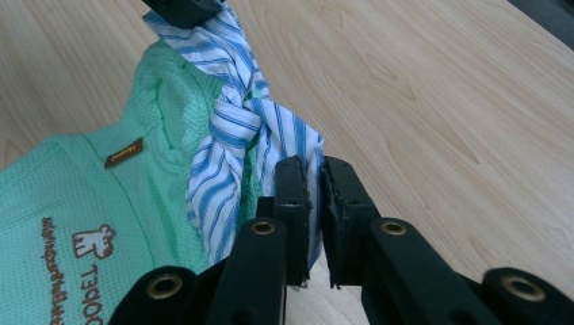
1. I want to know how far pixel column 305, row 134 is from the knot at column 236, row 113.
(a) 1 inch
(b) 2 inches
a
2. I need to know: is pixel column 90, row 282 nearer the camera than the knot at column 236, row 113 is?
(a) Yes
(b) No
b
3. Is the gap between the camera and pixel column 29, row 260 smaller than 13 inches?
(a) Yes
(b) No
a
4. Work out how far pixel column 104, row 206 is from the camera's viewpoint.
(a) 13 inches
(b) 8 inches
b
